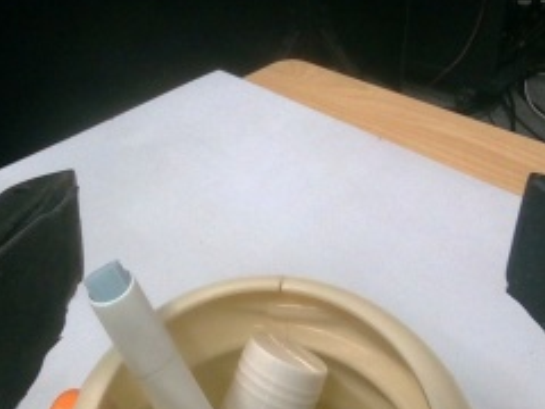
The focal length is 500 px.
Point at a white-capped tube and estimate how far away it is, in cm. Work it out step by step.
Pixel: (130, 319)
Opposite edges: (132, 373), (175, 348)
Size in the image = √((175 − 132)² + (373 − 348)²) = 50 px
Real size ≈ 1.2 cm
Distance from the camera = focal length × real size / size in the image = 500 × 1.2 / 50 = 12.0 cm
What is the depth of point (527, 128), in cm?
146.1
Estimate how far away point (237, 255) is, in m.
0.291
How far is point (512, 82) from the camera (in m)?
1.578
